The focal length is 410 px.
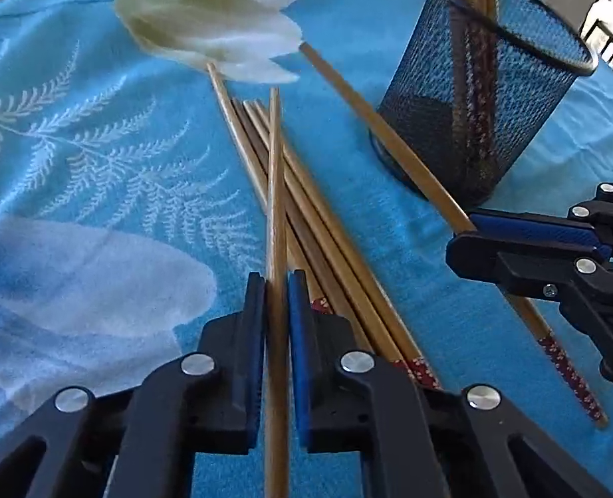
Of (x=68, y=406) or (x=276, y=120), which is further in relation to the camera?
(x=276, y=120)

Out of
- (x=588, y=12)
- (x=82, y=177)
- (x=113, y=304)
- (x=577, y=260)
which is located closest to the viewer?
(x=577, y=260)

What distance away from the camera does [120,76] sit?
188 millimetres

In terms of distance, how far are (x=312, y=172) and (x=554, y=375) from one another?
15.3 cm

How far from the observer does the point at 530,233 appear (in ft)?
0.418

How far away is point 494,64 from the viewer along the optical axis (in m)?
0.133

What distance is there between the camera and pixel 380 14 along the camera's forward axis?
0.277m

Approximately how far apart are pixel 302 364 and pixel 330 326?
0.018 metres

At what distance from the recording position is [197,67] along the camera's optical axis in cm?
20.5

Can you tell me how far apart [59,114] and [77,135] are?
0.019m

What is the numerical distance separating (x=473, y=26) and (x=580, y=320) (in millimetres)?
108

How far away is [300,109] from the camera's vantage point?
8.14 inches

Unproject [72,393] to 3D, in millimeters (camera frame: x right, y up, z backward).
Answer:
(-45, -31, -68)

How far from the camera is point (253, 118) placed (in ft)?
0.635

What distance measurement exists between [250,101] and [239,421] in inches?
6.64

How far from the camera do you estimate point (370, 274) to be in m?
0.163

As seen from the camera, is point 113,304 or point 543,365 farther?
point 543,365

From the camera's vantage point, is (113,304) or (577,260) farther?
(113,304)

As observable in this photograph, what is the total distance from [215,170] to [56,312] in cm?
9.2

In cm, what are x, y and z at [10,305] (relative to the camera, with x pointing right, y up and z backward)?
(-10.7, -2.6, -12.2)

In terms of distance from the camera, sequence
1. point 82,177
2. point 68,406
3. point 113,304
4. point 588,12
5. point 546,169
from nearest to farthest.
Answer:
point 68,406
point 113,304
point 82,177
point 546,169
point 588,12

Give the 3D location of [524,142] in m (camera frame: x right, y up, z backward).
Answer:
(0.104, 0.046, -0.169)

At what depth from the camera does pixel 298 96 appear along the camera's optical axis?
21.2cm
